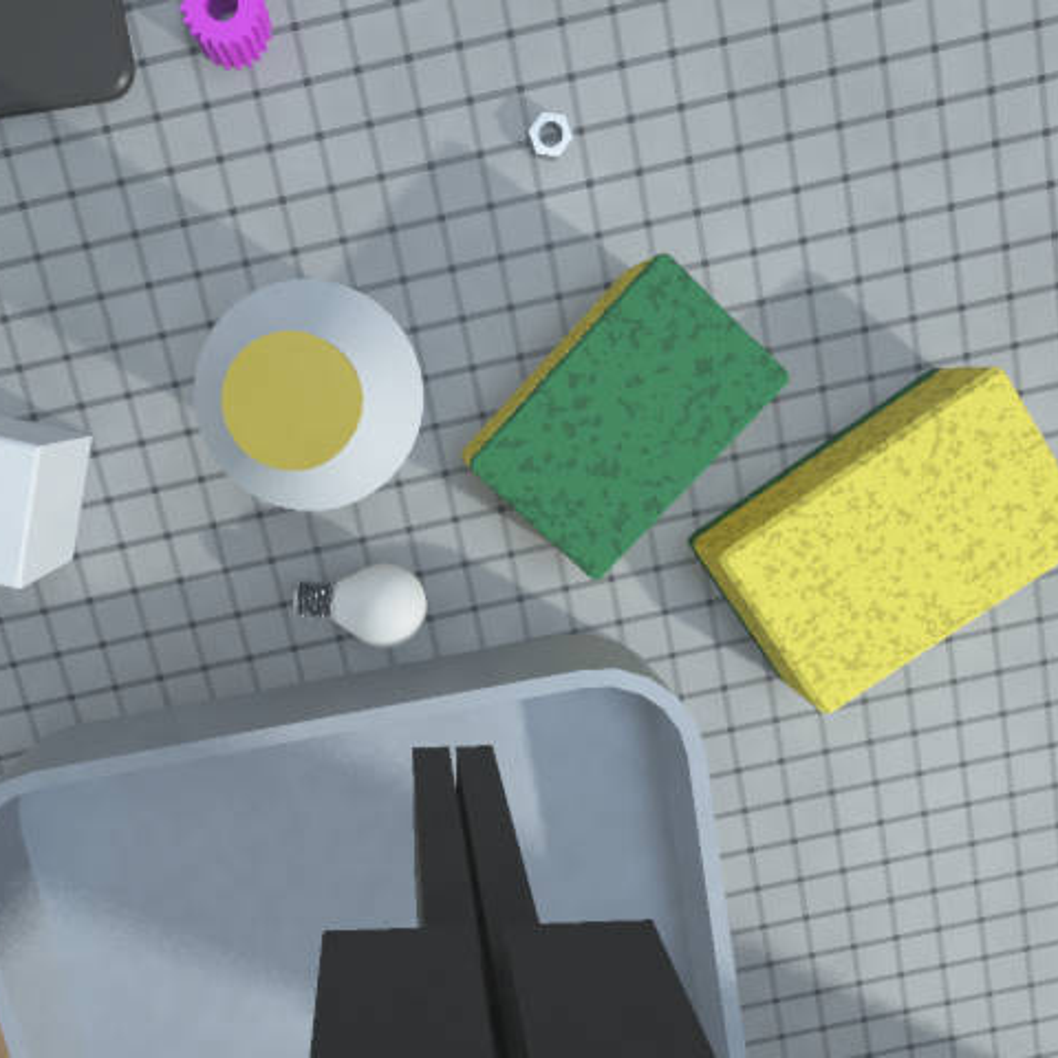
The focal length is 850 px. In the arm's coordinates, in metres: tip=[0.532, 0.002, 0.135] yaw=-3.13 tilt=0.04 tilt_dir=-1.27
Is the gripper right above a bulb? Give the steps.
Bulb: pixel (369, 605)
Where the gripper would land: (422, 573)
Error right in the picture ≈ -0.019 m
Error up in the picture ≈ -0.004 m
Picture right, in the arm's axes = (cos(yaw), sin(yaw)) = (cos(-3.13), sin(-3.13)) = (-1.000, -0.012)
Picture up, in the arm's axes = (-sin(yaw), cos(yaw)) = (0.012, -1.000)
Move = error right × picture right + error up × picture up = -0.019 × (-1.000, -0.012) + (-0.004) × (0.012, -1.000) = (0.019, 0.004) m
Goal = tip + move = (0.532, 0.002) + (0.019, 0.004) = (0.551, 0.006) m
Length of the move = √(0.019² + 0.004²) = 0.019 m
Lined up (within 0.02 m)? 0.019 < 0.02, so yes
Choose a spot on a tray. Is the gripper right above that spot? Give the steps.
Tray: pixel (322, 838)
Where the gripper would land: (422, 573)
Error right in the picture ≈ -0.040 m
Error up in the picture ≈ -0.104 m
Picture right, in the arm's axes = (cos(yaw), sin(yaw)) = (cos(-3.13), sin(-3.13)) = (-1.000, -0.012)
Picture up, in the arm's axes = (-sin(yaw), cos(yaw)) = (0.012, -1.000)
Move = error right × picture right + error up × picture up = -0.040 × (-1.000, -0.012) + (-0.104) × (0.012, -1.000) = (0.039, 0.104) m
Goal = tip + move = (0.532, 0.002) + (0.039, 0.104) = (0.571, 0.106) m
Length of the move = √(0.039² + 0.104²) = 0.111 m
Lined up (within 0.02 m)? 0.111 ≥ 0.02, so no
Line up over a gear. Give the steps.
Gear: pixel (232, 36)
Where the gripper would land: (422, 573)
Error right in the picture ≈ -0.057 m
Error up in the picture ≈ 0.176 m
Picture right, in the arm's axes = (cos(yaw), sin(yaw)) = (cos(-3.13), sin(-3.13)) = (-1.000, -0.012)
Picture up, in the arm's axes = (-sin(yaw), cos(yaw)) = (0.012, -1.000)
Move = error right × picture right + error up × picture up = -0.057 × (-1.000, -0.012) + 0.176 × (0.012, -1.000) = (0.059, -0.175) m
Goal = tip + move = (0.532, 0.002) + (0.059, -0.175) = (0.591, -0.173) m
Length of the move = √(0.059² + (-0.175)²) = 0.185 m
Lined up before moving (within 0.02 m)? 0.185 ≥ 0.02, so no
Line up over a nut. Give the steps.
Nut: pixel (558, 128)
Where the gripper would land: (422, 573)
Error right in the picture ≈ 0.048 m
Error up in the picture ≈ 0.152 m
Picture right, in the arm's axes = (cos(yaw), sin(yaw)) = (cos(-3.13), sin(-3.13)) = (-1.000, -0.012)
Picture up, in the arm's axes = (-sin(yaw), cos(yaw)) = (0.012, -1.000)
Move = error right × picture right + error up × picture up = 0.048 × (-1.000, -0.012) + 0.152 × (0.012, -1.000) = (-0.046, -0.153) m
Goal = tip + move = (0.532, 0.002) + (-0.046, -0.153) = (0.486, -0.151) m
Length of the move = √((-0.046)² + (-0.153)²) = 0.160 m
Lined up before moving (within 0.02 m)? 0.160 ≥ 0.02, so no
